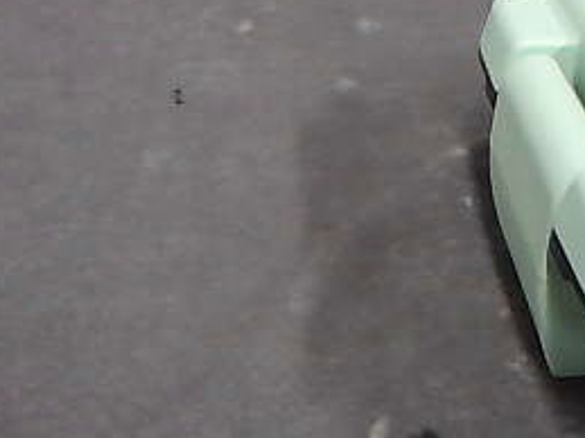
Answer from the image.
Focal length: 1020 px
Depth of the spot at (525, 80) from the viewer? 12.4 inches
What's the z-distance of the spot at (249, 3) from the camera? 21.7 inches
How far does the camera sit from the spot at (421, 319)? 12.8 inches
